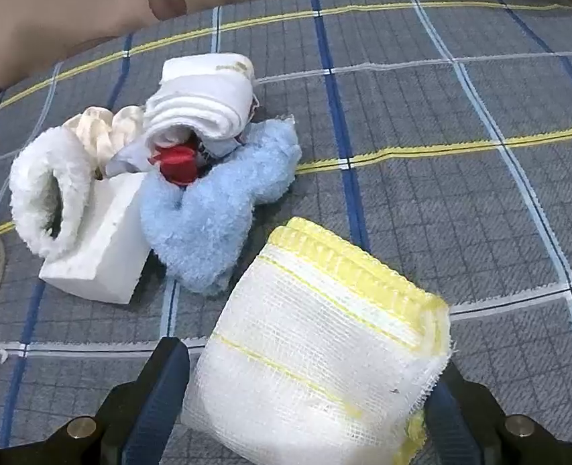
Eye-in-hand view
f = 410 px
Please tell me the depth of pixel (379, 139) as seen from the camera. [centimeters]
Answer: Estimated at 26.0 cm.
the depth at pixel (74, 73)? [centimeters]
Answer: Pixel (74, 73) sits about 41.2 cm away.
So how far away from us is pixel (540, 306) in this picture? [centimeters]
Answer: It's 17.1 cm away.
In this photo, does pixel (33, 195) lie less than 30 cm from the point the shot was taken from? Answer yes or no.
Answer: Yes
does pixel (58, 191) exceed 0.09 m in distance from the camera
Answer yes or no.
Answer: Yes
